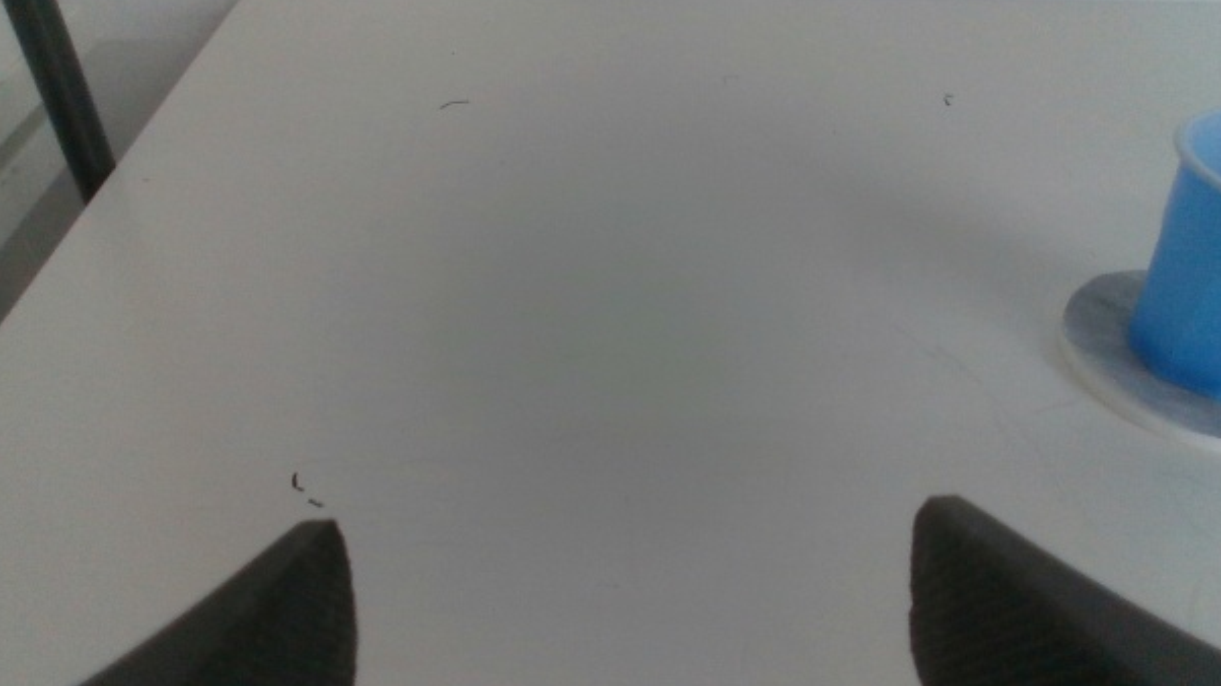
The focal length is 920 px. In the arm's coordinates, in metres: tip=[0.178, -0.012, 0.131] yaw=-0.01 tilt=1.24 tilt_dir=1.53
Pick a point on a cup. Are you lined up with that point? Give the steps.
Cup: pixel (1211, 258)
Going straight down, the gripper lands: below the image
Error right in the image ≈ 0.183 m
Error up in the image ≈ 0.156 m
Image right, in the arm's axes = (cos(yaw), sin(yaw)) = (cos(-0.01), sin(-0.01)) = (1.000, -0.010)
Image up, in the arm's axes = (-sin(yaw), cos(yaw)) = (0.010, 1.000)
Move = error right * image right + error up * image up = 0.183 * (1.000, -0.010) + 0.156 * (0.010, 1.000) = (0.185, 0.154) m
Goal = tip + move = (0.178, -0.012) + (0.185, 0.154) = (0.363, 0.142) m
Length of the move = sqrt(0.185^2 + 0.154^2) = 0.241 m
Lined up (within 0.02 m)? 0.241 >= 0.02, so no
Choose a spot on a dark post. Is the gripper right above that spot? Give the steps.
Dark post: pixel (53, 86)
Going straight down, the gripper lands: below the image
Error right in the image ≈ -0.224 m
Error up in the image ≈ 0.289 m
Image right, in the arm's axes = (cos(yaw), sin(yaw)) = (cos(-0.01), sin(-0.01)) = (1.000, -0.010)
Image up, in the arm's axes = (-sin(yaw), cos(yaw)) = (0.010, 1.000)
Move = error right * image right + error up * image up = -0.224 * (1.000, -0.010) + 0.289 * (0.010, 1.000) = (-0.221, 0.291) m
Goal = tip + move = (0.178, -0.012) + (-0.221, 0.291) = (-0.043, 0.279) m
Length of the move = sqrt((-0.221)^2 + 0.291^2) = 0.365 m
Lined up (within 0.02 m)? 0.365 >= 0.02, so no
